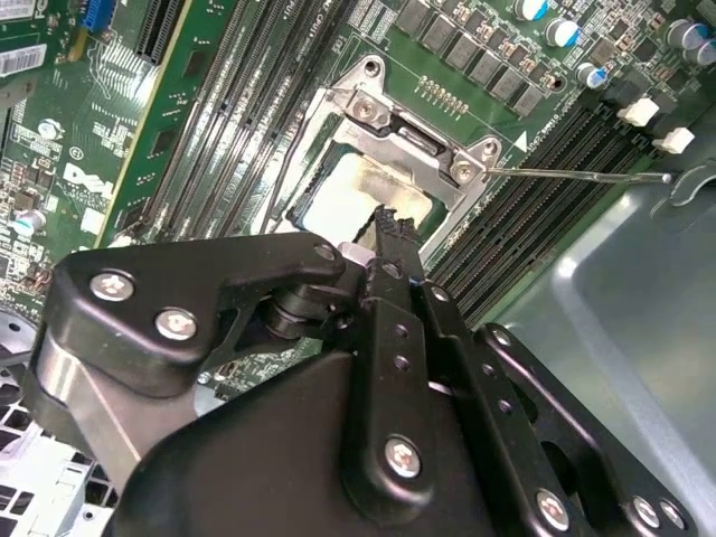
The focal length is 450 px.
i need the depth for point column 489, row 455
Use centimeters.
7.4cm.
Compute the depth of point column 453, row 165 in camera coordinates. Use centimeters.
17.5cm.
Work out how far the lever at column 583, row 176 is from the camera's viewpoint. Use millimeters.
179mm.
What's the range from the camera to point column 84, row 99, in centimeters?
16.2cm.
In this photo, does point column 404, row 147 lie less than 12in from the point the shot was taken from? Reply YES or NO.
YES.
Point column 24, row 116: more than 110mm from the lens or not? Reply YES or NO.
YES.
